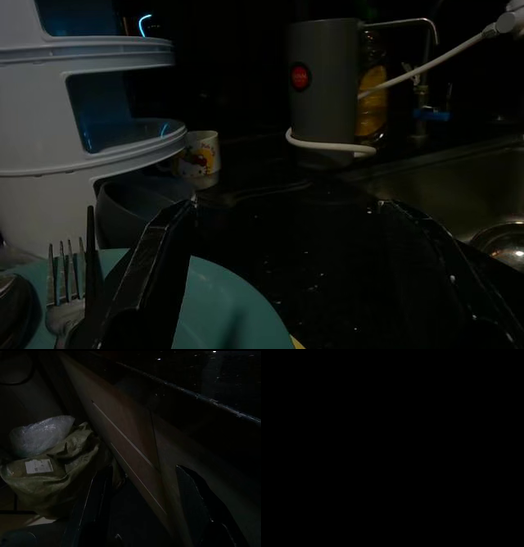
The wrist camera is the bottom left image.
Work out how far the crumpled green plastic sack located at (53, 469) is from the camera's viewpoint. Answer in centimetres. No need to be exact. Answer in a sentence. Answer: From where the picture was taken, the crumpled green plastic sack located at (53, 469) is about 77 centimetres away.
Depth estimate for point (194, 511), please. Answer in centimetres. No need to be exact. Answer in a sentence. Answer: Measured from the camera, point (194, 511) is 8 centimetres away.
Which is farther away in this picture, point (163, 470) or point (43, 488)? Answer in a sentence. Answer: Of point (163, 470) and point (43, 488), the one with the larger depth is point (43, 488).
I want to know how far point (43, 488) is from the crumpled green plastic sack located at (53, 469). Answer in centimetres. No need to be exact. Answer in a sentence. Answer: Going straight from point (43, 488) to the crumpled green plastic sack located at (53, 469) covers 10 centimetres.
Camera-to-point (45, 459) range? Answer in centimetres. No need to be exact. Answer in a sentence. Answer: Looking through the camera, point (45, 459) is about 77 centimetres away.
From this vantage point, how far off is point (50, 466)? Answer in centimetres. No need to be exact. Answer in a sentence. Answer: Seen from the camera, point (50, 466) lies at a depth of 77 centimetres.
